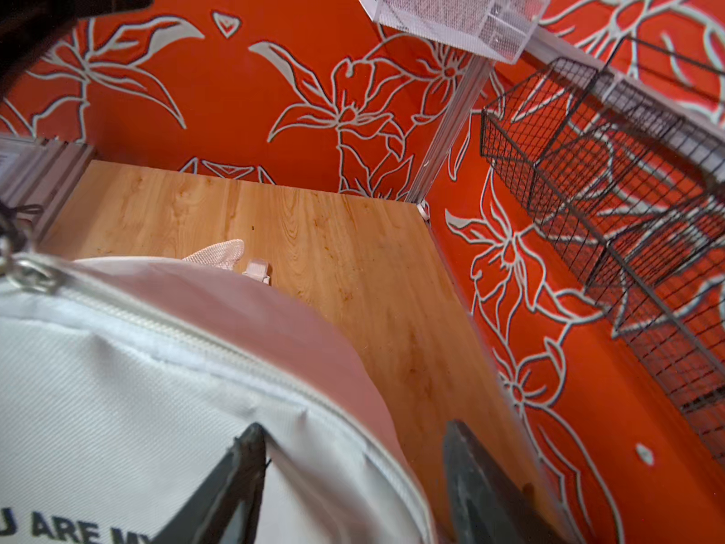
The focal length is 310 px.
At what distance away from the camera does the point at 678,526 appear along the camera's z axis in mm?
348

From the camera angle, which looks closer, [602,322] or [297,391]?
[297,391]

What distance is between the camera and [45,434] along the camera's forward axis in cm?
10.9

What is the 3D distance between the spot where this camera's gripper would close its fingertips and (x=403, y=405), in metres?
0.394

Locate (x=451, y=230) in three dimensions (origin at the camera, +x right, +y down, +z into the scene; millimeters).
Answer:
(209, -91, 719)

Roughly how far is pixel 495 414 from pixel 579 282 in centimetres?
22.9

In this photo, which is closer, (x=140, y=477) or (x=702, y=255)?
(x=140, y=477)

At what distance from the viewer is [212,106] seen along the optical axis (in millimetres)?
586

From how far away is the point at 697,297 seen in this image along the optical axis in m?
0.335

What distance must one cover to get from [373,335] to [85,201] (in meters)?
0.530

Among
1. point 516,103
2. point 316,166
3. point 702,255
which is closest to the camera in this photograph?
point 702,255

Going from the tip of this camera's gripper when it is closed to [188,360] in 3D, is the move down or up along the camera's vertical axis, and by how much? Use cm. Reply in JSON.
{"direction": "up", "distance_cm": 2.1}

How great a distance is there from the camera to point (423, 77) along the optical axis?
63.4 centimetres

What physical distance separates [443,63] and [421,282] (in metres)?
0.425

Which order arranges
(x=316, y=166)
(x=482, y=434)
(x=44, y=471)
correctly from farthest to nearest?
1. (x=316, y=166)
2. (x=482, y=434)
3. (x=44, y=471)

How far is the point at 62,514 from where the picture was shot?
12.4 cm

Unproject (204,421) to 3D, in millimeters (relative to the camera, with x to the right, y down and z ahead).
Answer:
(-54, 48, 104)

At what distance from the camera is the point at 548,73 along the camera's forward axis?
48.7cm

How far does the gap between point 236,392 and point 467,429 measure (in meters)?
0.071

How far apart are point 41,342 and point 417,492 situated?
5.02 inches

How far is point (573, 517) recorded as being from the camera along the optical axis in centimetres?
44.5

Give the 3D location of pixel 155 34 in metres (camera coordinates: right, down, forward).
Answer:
(-0.346, -0.372, 0.488)

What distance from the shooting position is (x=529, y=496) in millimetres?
427

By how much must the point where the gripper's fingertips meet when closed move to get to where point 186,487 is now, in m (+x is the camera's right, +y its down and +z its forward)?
(-0.064, 0.029, 0.021)

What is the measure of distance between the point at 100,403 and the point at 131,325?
0.035 metres

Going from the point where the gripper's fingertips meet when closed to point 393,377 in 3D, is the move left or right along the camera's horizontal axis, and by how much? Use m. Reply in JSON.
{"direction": "right", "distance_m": 0.051}

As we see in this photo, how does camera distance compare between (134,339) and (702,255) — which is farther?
(702,255)
